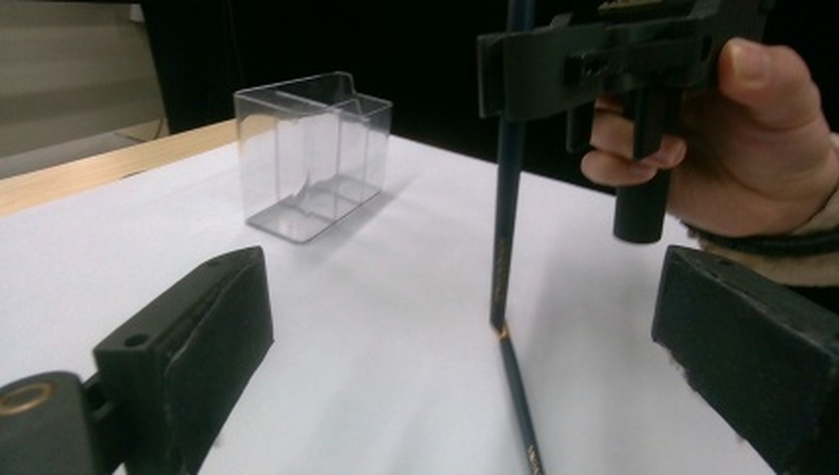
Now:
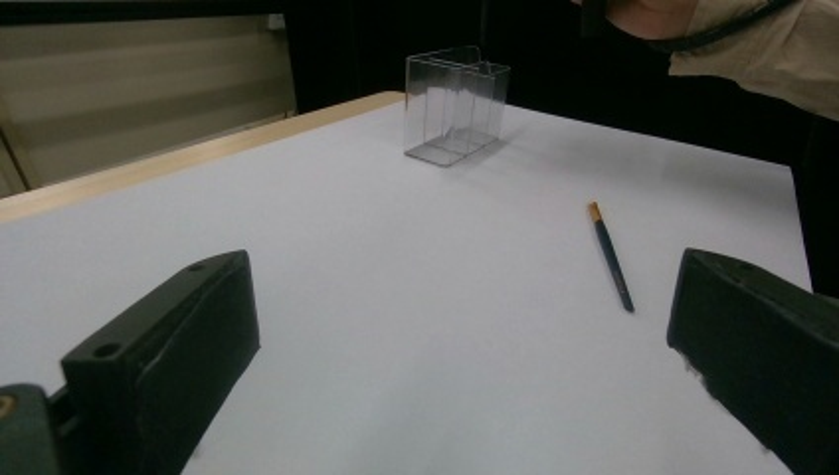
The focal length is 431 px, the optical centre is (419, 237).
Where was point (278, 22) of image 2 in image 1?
[139, 15]
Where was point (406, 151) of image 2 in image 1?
[248, 218]
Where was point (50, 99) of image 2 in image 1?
out of view
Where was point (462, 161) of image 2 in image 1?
[329, 230]
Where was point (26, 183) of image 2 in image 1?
out of view
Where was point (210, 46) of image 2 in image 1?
[46, 36]
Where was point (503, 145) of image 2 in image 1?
[388, 201]
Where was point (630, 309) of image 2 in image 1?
out of view
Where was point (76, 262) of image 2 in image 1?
out of view
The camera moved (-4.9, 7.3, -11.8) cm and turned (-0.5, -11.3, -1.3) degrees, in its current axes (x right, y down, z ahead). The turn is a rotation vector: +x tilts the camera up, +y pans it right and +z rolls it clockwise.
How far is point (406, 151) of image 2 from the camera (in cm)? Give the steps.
Same point in image 1: (248, 218)
Lens distortion: small
Without the rotation = (248, 218) rotated by (0.5, 11.3, 1.3) degrees = (341, 213)
Shift in x = 341 - 406 = -65 px
Pixels from centre = 341 - 419 = -78 px
Depth = (focal length * move right - pixels from centre * move ahead) / shift = (431 * (-4.9) - (-78) * (-11.8)) / (-65) = (-2111.9 - 920.4) / (-65) = -3032.3 / (-65) = 46.7 cm
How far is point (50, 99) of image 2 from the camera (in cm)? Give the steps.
Same point in image 1: out of view, so can't triangulate
Depth by eye ≈ 117.5 cm
